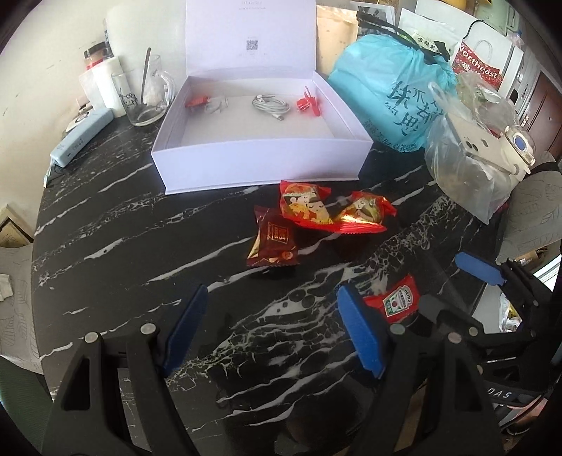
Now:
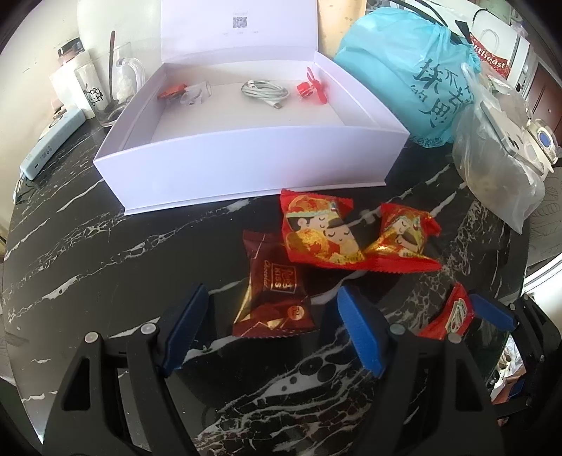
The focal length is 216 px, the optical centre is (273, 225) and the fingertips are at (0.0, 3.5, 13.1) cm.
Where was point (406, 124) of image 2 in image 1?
[384, 133]
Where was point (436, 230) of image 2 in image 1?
[391, 210]
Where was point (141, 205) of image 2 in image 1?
[179, 187]
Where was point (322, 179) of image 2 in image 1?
[310, 174]
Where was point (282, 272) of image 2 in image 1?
[279, 230]
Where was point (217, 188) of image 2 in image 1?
[236, 178]
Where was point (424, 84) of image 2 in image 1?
[395, 101]
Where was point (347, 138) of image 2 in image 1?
[329, 146]
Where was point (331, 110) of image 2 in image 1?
[323, 122]
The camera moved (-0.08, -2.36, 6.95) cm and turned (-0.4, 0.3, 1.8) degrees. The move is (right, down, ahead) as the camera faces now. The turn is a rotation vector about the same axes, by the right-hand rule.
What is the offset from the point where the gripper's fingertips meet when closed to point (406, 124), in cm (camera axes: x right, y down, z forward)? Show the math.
In image 1: (384, 133)
Lens distortion: too large to triangulate
Estimated depth ~ 20.1 cm
Right of the camera ~ 15.9 cm
Down from the camera ~ -12.1 cm
Offset = (right, down, depth) - fingertips = (15.9, -12.1, 20.1) - (0.0, 3.5, 13.1) = (15.9, -15.6, 7.0) cm
Would closing now pinch that exact spot? no
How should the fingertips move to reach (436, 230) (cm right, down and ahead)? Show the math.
In image 1: (391, 210)
Lens distortion: too large to triangulate
Estimated depth ~ 12.1 cm
Right of the camera ~ 11.5 cm
Down from the camera ~ 0.3 cm
Offset = (right, down, depth) - fingertips = (11.5, 0.3, 12.1) - (0.0, 3.5, 13.1) = (11.5, -3.2, -1.0) cm
Would closing now pinch that exact spot? no
